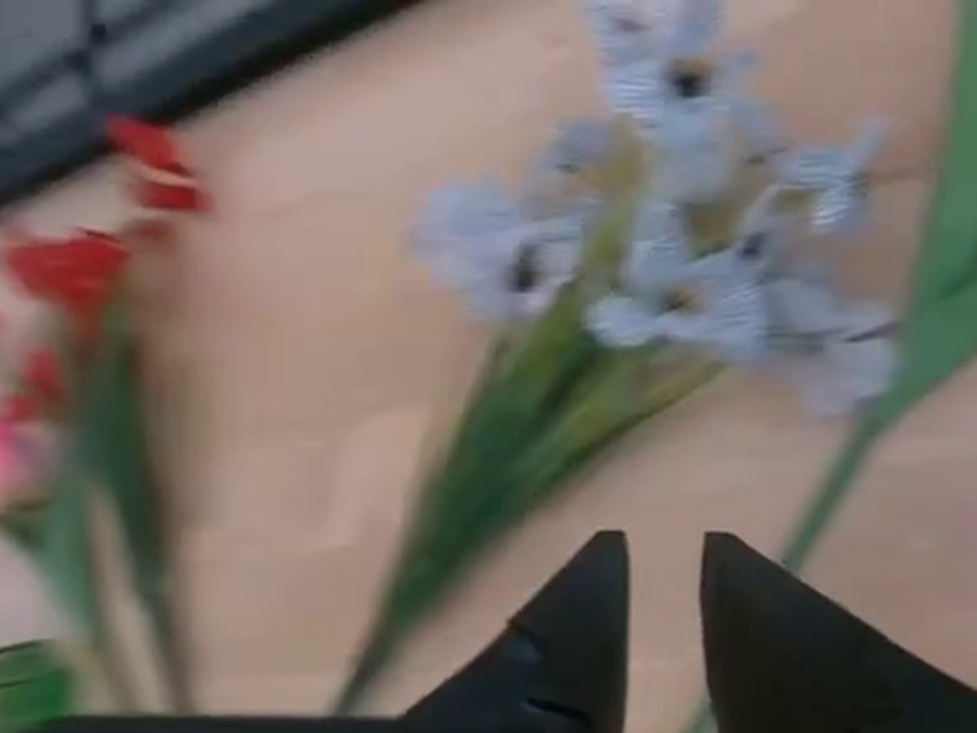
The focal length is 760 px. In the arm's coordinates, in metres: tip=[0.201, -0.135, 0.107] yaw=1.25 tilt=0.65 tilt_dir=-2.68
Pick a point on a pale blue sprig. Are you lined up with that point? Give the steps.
Pale blue sprig: at (691, 259)
Spot straight below the gripper: (847, 523)
Error right in the image ≈ -0.033 m
Error up in the image ≈ 0.074 m
Image right, in the arm's axes = (cos(yaw), sin(yaw)) = (cos(1.25), sin(1.25)) = (0.315, 0.949)
Image up, in the arm's axes = (-sin(yaw), cos(yaw)) = (-0.949, 0.315)
Move = error right × image right + error up × image up = -0.033 × (0.315, 0.949) + 0.074 × (-0.949, 0.315) = (-0.081, -0.008) m
New position = tip + move = (0.201, -0.135) + (-0.081, -0.008) = (0.120, -0.143) m
Distance to move = √((-0.081)² + (-0.008)²) = 0.081 m
Lined up (within 0.02 m)? 0.081 ≥ 0.02, so no
